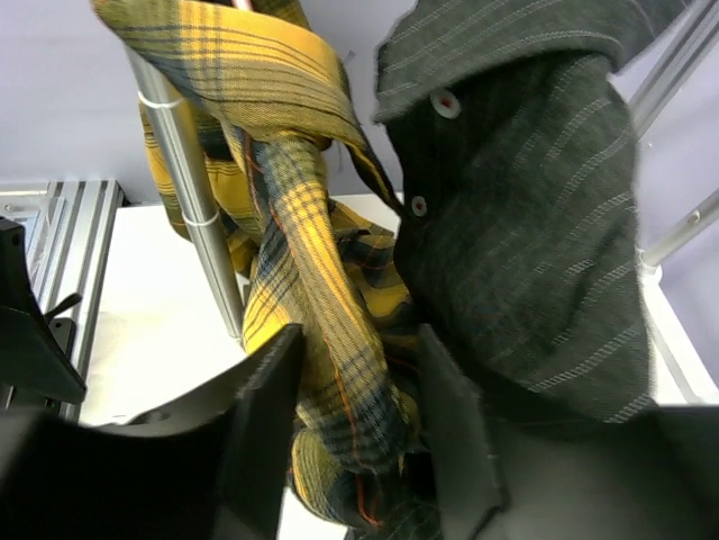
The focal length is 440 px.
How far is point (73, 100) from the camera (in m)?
0.498
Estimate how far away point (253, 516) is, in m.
0.086
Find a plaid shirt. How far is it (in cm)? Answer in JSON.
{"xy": [303, 225], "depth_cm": 12.4}
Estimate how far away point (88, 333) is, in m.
0.505
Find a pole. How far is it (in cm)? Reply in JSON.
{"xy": [185, 180], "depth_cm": 25.4}
